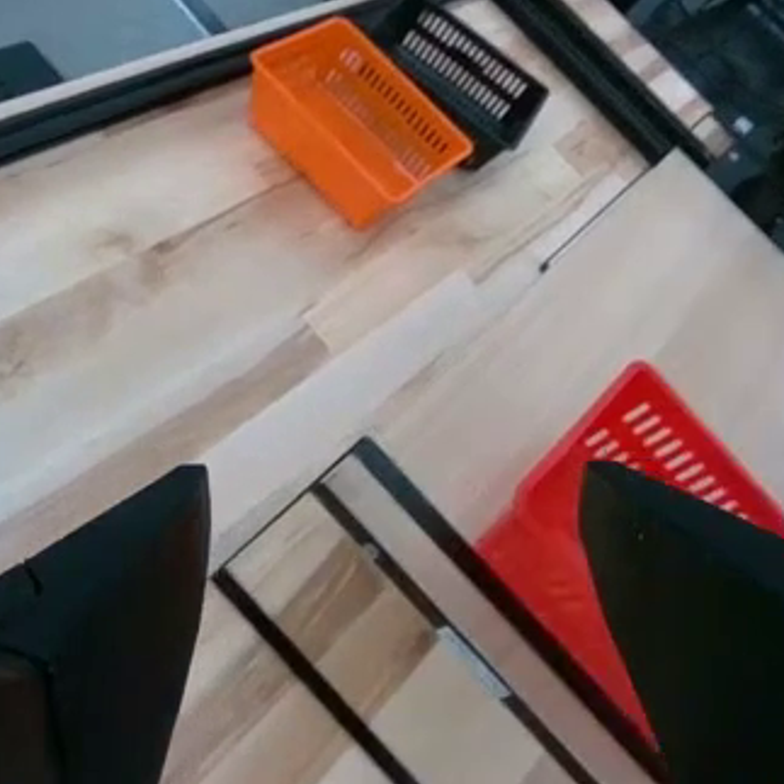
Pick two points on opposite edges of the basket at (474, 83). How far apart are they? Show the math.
Physical span ≈ 16.9 cm
Edges: (390, 12), (518, 141)
Span in the image = sqrt((518 - 390)^2 + (141 - 12)^2) = 182 px
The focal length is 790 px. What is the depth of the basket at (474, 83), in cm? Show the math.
Depth = focal length * physical span / span in the image = 790 * 16.9 / 182 = 73.4 cm
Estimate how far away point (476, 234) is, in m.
0.653
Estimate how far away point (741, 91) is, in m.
2.517
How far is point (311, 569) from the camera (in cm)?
45.5
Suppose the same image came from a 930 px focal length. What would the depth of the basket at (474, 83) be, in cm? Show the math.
Depth = focal length * physical span / span in the image = 930 * 16.9 / 182 = 86.4 cm
